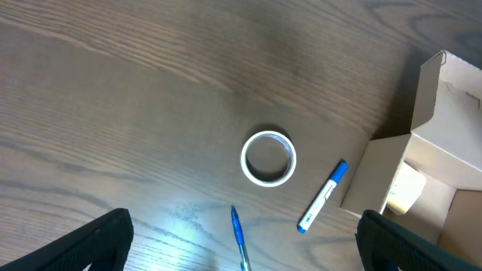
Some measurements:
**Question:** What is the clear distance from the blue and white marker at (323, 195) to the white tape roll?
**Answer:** 5.8 cm.

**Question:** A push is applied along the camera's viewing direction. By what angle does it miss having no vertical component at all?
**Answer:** 82 degrees.

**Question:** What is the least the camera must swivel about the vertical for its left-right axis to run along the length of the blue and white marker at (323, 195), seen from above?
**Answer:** 52 degrees.

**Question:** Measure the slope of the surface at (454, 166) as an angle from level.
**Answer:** 86 degrees.

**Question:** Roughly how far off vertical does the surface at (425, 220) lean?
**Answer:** 90 degrees.

